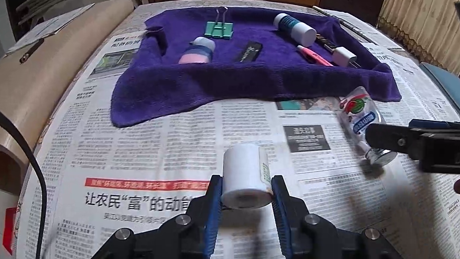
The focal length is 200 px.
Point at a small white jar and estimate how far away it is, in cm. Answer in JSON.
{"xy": [246, 177], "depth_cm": 10.3}
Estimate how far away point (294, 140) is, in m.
0.18
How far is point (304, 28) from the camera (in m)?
0.28
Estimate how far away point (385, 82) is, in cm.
22.6
